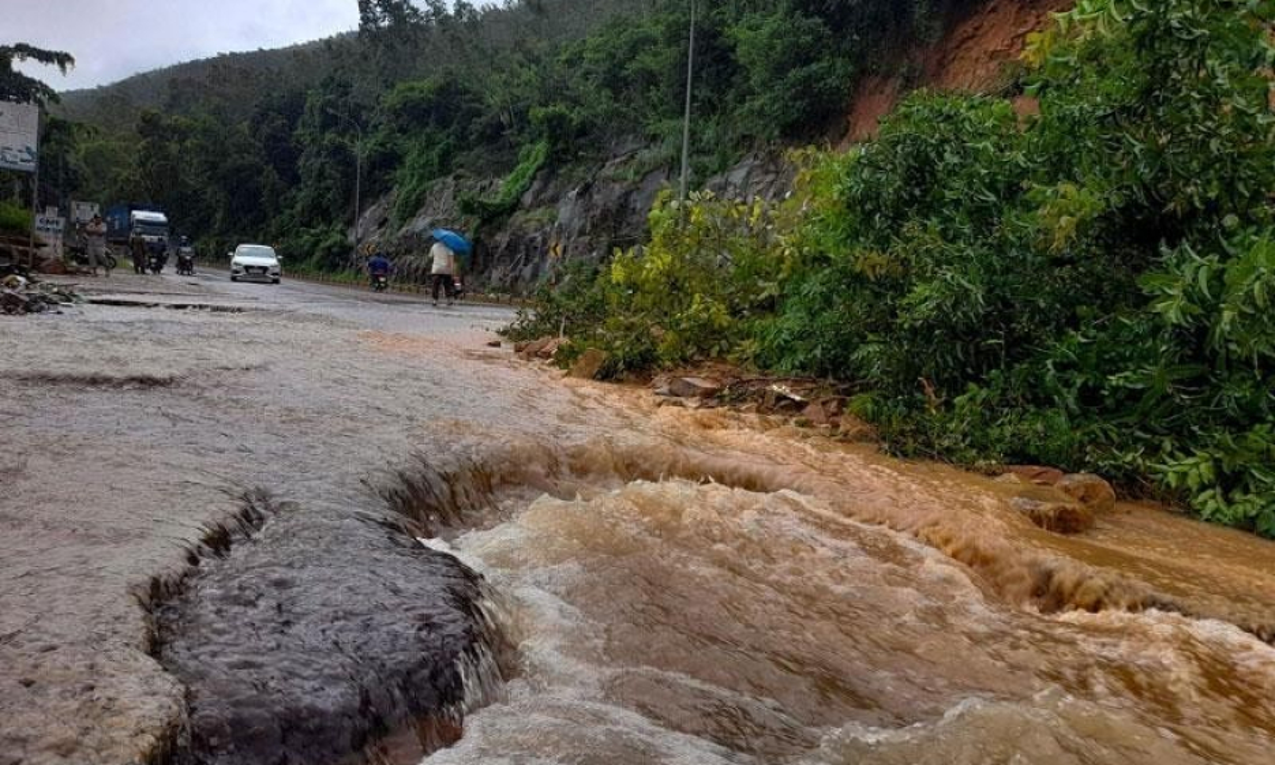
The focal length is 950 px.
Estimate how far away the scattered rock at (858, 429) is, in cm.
693.4
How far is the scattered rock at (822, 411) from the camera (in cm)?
741.0
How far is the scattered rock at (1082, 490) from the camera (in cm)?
534.8
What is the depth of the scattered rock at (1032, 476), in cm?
578.9
